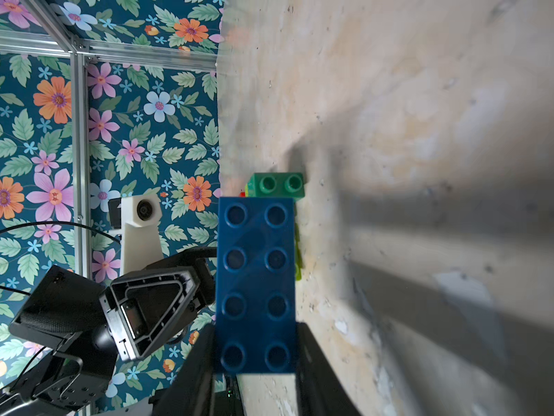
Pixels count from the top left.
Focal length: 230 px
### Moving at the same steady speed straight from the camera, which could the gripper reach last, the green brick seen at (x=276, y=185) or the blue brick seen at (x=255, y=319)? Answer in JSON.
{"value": "the green brick"}

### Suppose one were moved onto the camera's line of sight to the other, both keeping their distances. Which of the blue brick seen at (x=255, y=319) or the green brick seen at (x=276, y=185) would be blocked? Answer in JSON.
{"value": "the green brick"}

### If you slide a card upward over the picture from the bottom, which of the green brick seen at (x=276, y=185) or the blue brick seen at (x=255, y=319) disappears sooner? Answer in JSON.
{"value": "the blue brick"}

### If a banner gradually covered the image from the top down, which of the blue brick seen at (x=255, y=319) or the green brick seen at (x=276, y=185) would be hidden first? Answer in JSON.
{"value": "the green brick"}

